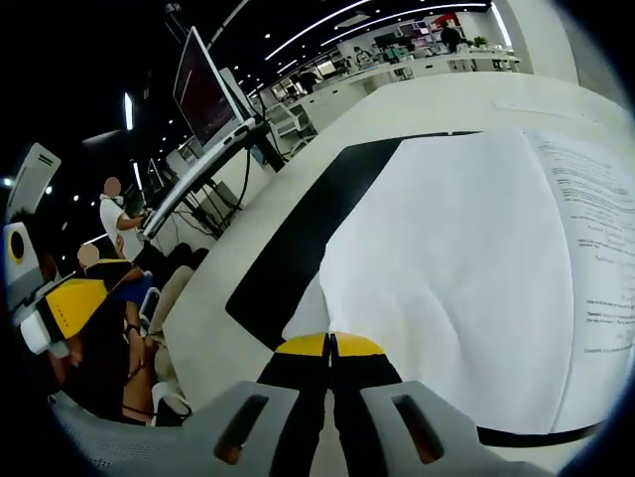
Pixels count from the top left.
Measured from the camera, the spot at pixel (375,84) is 237 cm away.
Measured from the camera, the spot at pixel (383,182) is 22 cm away.
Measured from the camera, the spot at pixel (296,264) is 20 cm away.
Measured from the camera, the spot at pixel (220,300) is 23 cm away.
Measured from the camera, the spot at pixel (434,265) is 12 cm away.
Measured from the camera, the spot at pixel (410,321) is 11 cm away.
